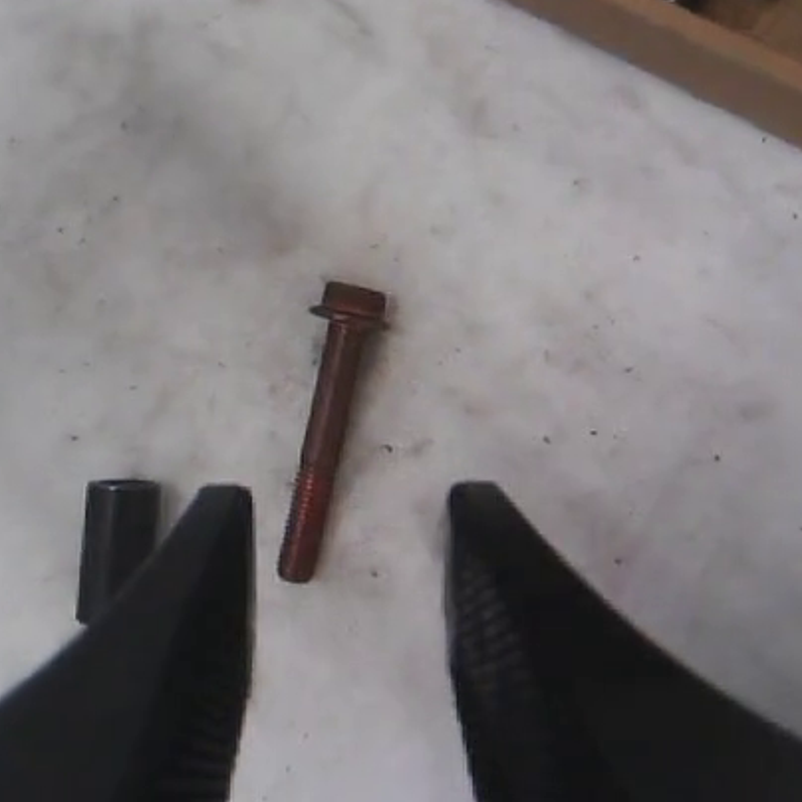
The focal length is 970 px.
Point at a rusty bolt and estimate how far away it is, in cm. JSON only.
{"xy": [332, 423], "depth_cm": 23.5}
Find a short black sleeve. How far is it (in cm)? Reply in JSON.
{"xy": [116, 546], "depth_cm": 23.6}
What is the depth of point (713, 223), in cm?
23.2
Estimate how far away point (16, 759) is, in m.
0.064
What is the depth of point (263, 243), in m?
0.254
